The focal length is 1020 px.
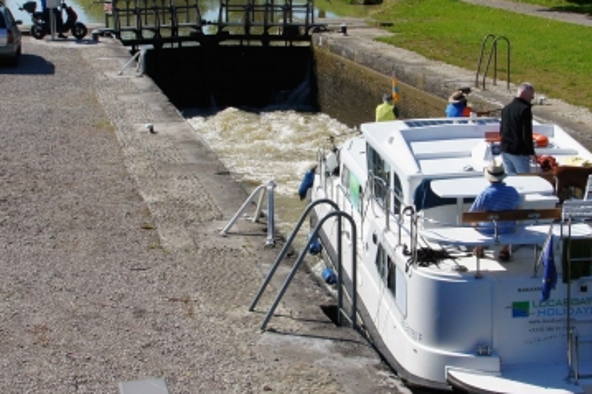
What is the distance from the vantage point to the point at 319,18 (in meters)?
34.0

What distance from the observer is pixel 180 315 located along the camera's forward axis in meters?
9.33

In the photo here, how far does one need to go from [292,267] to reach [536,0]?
29011 mm

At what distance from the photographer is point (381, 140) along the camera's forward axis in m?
11.1

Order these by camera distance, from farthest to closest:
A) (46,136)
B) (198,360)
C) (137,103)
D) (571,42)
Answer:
(571,42) → (137,103) → (46,136) → (198,360)

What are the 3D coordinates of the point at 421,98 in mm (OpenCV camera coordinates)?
(2736, -2159, 21994)

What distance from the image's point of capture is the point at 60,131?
680 inches

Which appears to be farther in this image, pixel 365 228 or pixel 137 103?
pixel 137 103

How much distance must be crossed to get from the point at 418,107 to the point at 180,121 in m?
6.08

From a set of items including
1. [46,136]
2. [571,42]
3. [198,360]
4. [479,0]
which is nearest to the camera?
[198,360]

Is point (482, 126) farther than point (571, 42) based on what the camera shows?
No

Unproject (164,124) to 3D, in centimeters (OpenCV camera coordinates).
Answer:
(-232, -128, 1797)

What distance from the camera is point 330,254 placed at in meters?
13.2

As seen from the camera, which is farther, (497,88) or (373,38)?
(373,38)

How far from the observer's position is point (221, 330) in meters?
9.01

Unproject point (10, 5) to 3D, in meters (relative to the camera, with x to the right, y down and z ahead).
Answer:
(-12.85, -8.64, 46.08)

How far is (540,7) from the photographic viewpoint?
34.6 m

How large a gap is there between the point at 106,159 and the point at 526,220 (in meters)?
7.76

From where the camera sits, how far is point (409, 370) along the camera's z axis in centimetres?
953

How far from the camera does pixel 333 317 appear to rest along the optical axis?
10918 millimetres

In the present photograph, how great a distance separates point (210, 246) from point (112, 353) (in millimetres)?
3076

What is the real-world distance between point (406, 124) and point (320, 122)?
595 inches

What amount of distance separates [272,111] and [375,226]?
1807 cm
